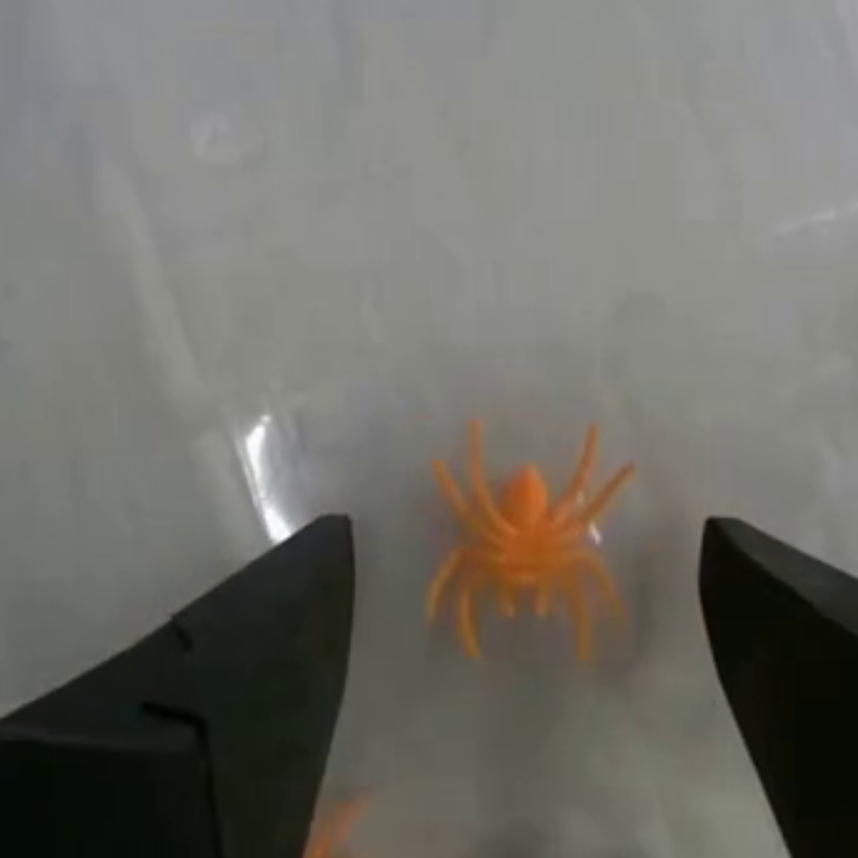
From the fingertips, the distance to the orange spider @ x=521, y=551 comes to 0.5cm.
